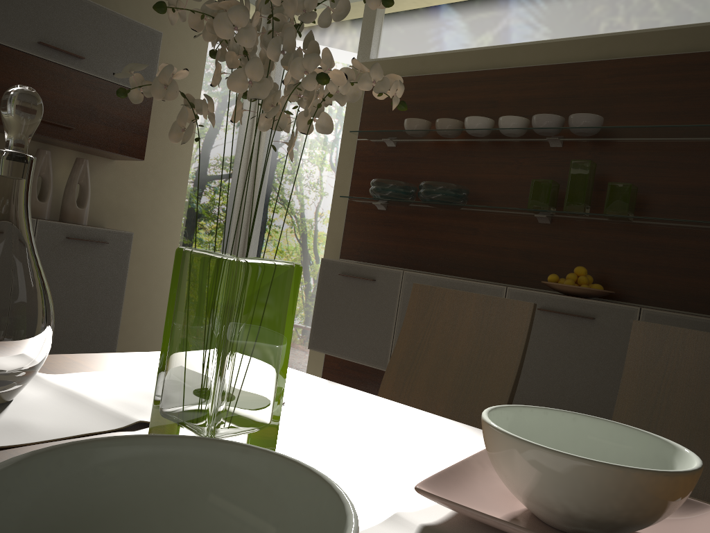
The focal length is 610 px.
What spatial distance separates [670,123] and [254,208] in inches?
120

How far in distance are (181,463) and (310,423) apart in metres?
0.51

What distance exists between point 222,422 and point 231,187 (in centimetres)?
434

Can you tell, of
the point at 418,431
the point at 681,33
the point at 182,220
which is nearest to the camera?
the point at 418,431

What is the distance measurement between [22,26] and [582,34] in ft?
9.69

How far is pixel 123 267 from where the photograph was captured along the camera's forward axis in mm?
3722

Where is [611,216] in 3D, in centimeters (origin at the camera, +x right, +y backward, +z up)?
(118, -283, 23)

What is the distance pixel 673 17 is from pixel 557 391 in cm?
198

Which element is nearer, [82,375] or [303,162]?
[82,375]

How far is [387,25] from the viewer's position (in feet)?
13.9

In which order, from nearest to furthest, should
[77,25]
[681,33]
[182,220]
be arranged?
1. [681,33]
2. [77,25]
3. [182,220]

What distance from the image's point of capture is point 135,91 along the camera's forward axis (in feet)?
2.50

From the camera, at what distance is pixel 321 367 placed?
4.20 meters

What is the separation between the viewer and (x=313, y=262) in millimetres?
4486

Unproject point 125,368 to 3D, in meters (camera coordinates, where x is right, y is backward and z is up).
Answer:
(-0.43, -1.16, -0.19)

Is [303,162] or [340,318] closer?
[340,318]

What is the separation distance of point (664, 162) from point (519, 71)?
3.14 feet

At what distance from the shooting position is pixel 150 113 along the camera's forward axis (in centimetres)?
373

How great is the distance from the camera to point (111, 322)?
3707 millimetres

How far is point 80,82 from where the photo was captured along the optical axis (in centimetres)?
338

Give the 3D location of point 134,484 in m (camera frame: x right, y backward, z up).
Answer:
(-0.16, -0.46, -0.16)

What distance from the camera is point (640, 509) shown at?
591 millimetres

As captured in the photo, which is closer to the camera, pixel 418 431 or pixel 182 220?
pixel 418 431
